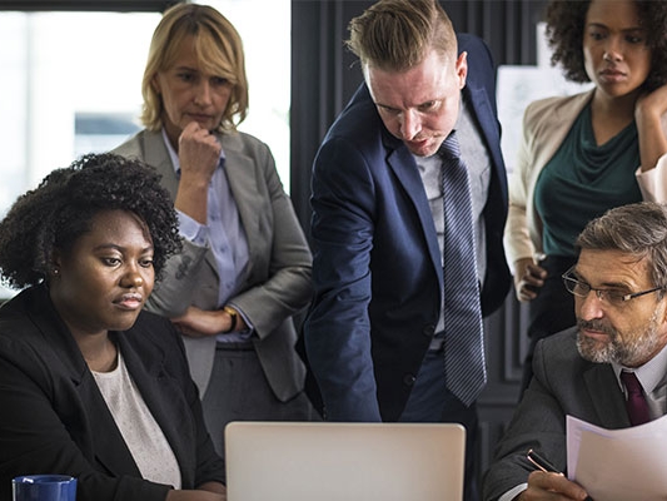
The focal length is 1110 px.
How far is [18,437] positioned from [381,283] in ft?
3.11

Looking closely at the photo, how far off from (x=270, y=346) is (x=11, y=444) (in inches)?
38.5

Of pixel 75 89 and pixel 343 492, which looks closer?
pixel 343 492

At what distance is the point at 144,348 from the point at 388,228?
61 cm

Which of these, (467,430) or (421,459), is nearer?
(421,459)

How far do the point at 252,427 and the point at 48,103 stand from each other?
266 centimetres

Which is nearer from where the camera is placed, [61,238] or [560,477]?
[560,477]

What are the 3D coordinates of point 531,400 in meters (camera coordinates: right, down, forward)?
(0.41, 0.31, 2.29)

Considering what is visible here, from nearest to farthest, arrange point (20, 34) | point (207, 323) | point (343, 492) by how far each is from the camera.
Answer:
point (343, 492), point (207, 323), point (20, 34)

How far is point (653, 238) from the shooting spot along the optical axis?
2.15m

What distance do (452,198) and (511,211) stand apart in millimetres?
522

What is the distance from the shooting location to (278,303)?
284 cm

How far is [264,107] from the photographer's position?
13.0ft

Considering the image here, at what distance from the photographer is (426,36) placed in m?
2.36

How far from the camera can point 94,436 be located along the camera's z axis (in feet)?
6.98

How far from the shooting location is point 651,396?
2.22 metres

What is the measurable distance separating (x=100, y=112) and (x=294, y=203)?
2.54 ft

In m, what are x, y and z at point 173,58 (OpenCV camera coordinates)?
(-0.42, -0.50, 2.90)

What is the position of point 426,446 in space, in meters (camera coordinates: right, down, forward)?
(0.13, 0.28, 1.57)

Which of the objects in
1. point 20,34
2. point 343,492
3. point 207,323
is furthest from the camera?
point 20,34

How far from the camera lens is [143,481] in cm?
199

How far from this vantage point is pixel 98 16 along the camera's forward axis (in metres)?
3.96

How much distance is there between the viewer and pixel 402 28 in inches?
93.1
